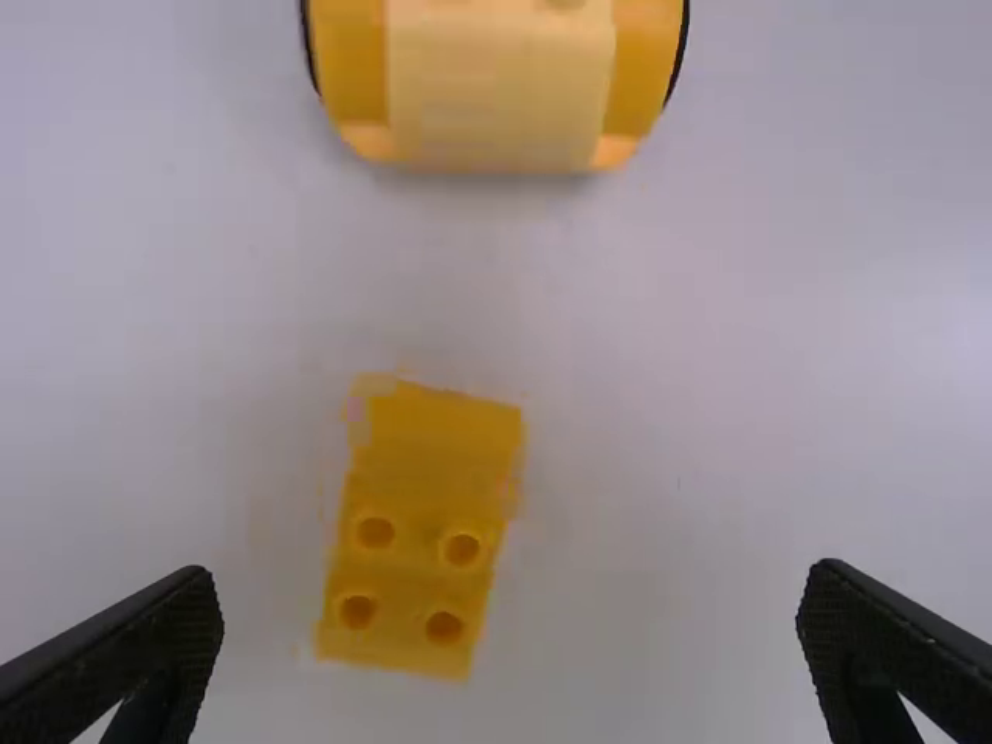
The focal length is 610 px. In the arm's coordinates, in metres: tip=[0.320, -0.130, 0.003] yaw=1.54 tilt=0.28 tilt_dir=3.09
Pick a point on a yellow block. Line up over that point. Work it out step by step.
Yellow block: pixel (419, 526)
Spot straight below the gripper: (511, 546)
Gap right in the picture ≈ -0.017 m
Gap up in the picture ≈ 0.005 m
Picture right, in the arm's axes = (cos(yaw), sin(yaw)) = (cos(1.54), sin(1.54)) = (0.031, 1.000)
Picture up, in the arm's axes = (-sin(yaw), cos(yaw)) = (-1.000, 0.031)
Move = gap right * picture right + gap up * picture up = -0.017 * (0.031, 1.000) + 0.005 * (-1.000, 0.031) = (-0.006, -0.017) m
Goal = tip + move = (0.320, -0.130) + (-0.006, -0.017) = (0.314, -0.147) m
Length of the move = sqrt((-0.006)^2 + (-0.017)^2) = 0.018 m
Lined up already (within 0.02 m)? 0.018 < 0.02, so yes
